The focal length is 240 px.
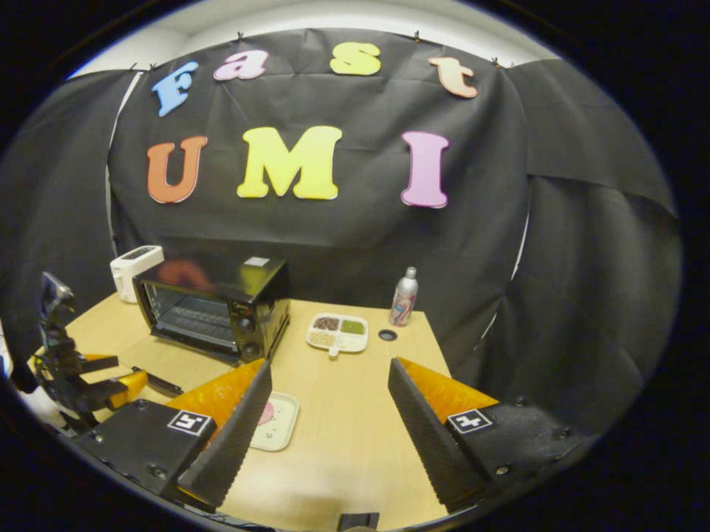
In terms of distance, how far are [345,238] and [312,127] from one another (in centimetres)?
44.5

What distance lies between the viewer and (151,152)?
0.595m

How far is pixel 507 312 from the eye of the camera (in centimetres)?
74.7

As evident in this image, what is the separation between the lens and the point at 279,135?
0.645 m

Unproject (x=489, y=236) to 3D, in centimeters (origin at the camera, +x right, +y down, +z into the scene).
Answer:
(48.2, -11.8, 72.9)

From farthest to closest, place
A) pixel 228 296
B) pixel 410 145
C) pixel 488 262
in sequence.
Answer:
pixel 488 262, pixel 410 145, pixel 228 296

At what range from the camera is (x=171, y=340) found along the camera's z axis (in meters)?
0.423

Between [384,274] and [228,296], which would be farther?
[384,274]

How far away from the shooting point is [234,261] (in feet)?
1.823

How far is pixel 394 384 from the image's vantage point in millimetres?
130

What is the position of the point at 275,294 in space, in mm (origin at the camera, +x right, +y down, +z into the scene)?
(-177, 72, 502)

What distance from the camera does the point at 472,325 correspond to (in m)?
0.842

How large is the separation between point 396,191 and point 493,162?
1.311ft

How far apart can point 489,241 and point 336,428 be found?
0.776 meters

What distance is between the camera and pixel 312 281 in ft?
2.631

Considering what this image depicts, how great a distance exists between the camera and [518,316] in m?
0.685

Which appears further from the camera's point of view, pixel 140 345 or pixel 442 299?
pixel 442 299

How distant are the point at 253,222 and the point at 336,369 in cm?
59.2

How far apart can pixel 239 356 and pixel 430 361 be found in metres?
0.439

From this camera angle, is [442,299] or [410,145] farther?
[442,299]

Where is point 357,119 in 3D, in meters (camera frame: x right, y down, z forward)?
(0.026, -0.546, 0.631)

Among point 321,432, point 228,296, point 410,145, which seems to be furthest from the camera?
point 410,145

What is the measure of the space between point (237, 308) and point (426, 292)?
0.629 meters
